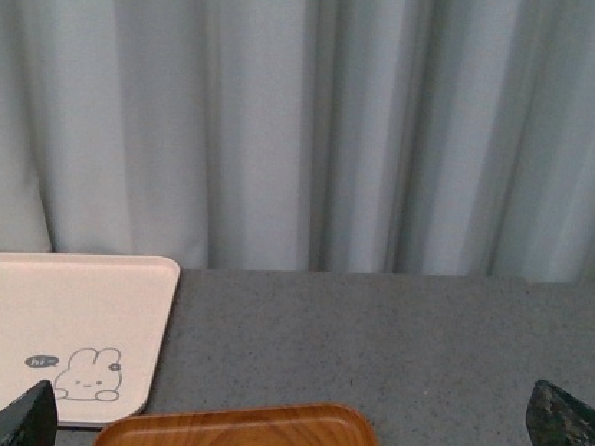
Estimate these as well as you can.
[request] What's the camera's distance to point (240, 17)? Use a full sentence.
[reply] From where the picture was taken, point (240, 17) is about 573 mm away.
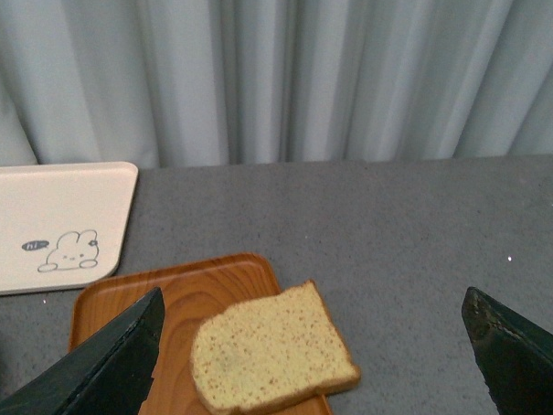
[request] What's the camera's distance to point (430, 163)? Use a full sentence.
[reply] From where the picture was taken, point (430, 163) is about 713 mm away.
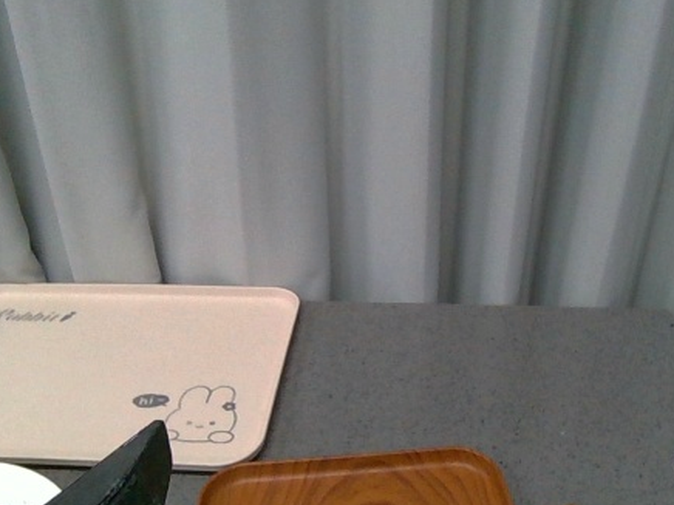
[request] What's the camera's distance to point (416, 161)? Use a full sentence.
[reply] From where the picture was taken, point (416, 161) is about 620 mm away.
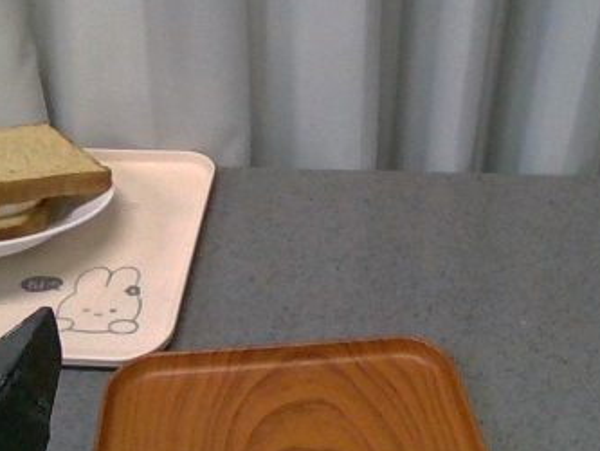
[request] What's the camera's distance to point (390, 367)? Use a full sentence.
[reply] From where the picture was taken, point (390, 367) is about 476 mm away.
